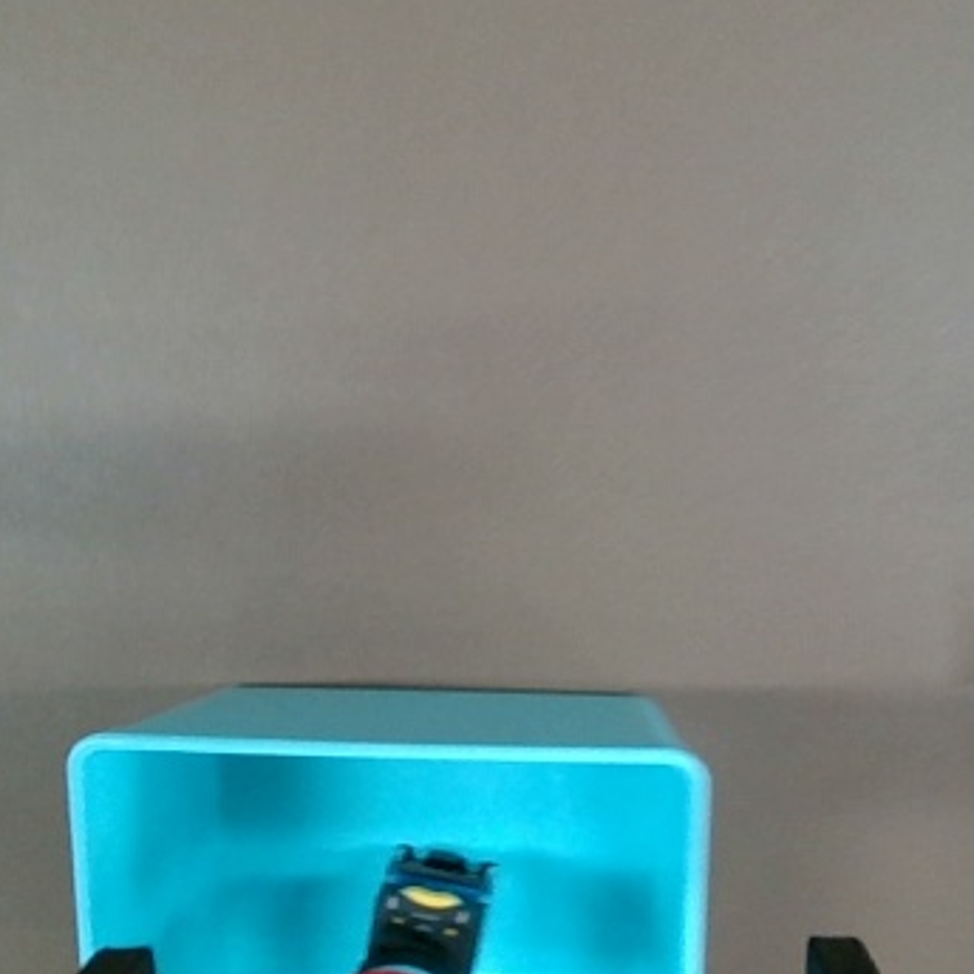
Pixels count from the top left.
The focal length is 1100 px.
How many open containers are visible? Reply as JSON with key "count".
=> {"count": 1}
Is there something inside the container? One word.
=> Yes
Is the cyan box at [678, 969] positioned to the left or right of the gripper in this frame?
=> right
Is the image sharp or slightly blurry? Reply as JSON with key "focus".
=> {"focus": "slightly blurry"}
